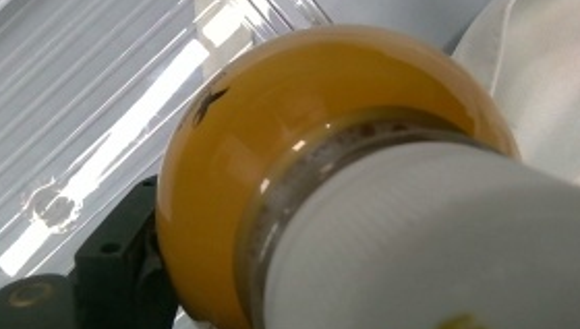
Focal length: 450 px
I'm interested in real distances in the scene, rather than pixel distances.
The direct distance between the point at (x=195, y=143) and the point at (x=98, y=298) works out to 3cm.
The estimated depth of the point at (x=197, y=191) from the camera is 8cm.
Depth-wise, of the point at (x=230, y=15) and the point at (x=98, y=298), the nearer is the point at (x=98, y=298).
